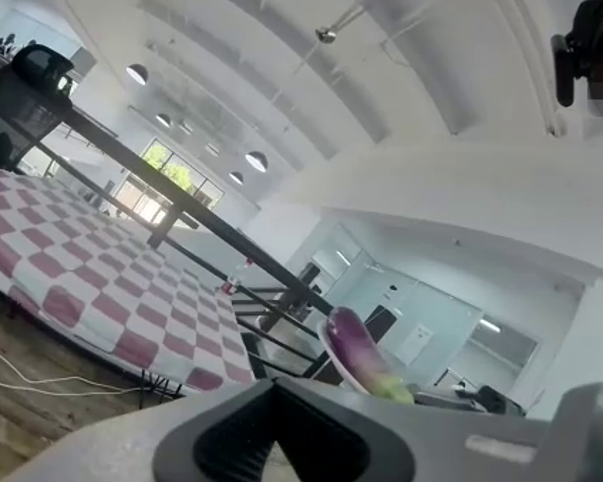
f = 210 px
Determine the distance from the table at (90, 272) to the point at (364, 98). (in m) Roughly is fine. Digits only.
4.2
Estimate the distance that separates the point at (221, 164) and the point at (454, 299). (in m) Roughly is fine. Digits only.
6.7
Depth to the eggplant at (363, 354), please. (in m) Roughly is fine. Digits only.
0.2
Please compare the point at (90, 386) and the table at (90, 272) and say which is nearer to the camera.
table at (90, 272)
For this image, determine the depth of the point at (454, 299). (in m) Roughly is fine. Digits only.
3.3
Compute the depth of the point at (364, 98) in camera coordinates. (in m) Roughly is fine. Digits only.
3.4
